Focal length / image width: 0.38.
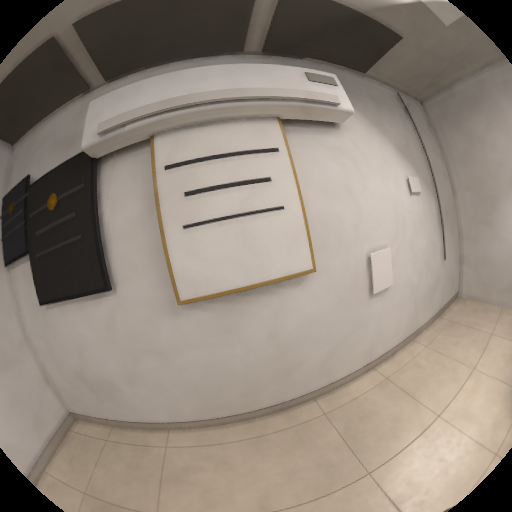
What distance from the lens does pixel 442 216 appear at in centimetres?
140.8

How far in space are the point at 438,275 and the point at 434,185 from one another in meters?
0.989

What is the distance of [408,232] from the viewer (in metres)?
1.272

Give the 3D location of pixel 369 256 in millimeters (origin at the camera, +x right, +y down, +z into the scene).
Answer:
(795, 4, 1189)

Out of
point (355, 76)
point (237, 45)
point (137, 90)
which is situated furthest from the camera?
point (355, 76)

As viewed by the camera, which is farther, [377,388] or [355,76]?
[355,76]

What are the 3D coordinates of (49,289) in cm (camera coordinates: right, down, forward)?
(-134.9, 21.9, 72.0)

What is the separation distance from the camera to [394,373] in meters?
1.108

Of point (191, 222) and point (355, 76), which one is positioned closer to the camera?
point (191, 222)

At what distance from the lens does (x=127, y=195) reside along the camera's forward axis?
0.884 meters

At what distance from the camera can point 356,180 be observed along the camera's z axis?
114.1 cm

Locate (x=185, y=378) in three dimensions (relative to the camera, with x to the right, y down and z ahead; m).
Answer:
(-0.449, 0.781, 1.000)

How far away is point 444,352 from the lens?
3.238ft

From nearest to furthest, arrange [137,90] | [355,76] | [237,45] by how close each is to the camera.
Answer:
1. [137,90]
2. [237,45]
3. [355,76]

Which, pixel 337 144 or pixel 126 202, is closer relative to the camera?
pixel 126 202

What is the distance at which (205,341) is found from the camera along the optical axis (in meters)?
1.013

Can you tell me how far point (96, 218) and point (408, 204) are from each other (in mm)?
2265

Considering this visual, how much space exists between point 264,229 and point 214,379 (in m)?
0.973

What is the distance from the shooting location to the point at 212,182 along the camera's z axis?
900 millimetres

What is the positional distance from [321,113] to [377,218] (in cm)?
82.2

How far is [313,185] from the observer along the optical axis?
1081 millimetres

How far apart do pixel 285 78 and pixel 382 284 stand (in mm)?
1531

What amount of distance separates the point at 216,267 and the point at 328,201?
774mm
